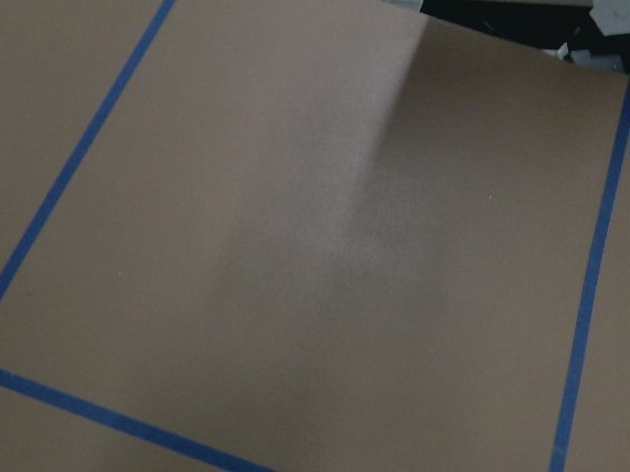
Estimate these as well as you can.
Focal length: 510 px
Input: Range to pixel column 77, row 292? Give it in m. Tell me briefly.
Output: The depth at pixel column 77, row 292 is 0.351 m.
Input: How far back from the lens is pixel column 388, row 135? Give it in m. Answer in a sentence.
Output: In this image, the depth of pixel column 388, row 135 is roughly 0.412 m.
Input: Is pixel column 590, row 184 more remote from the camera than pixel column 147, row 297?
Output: yes
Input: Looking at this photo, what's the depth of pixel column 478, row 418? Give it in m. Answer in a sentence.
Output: Looking through the camera, pixel column 478, row 418 is about 0.349 m away.
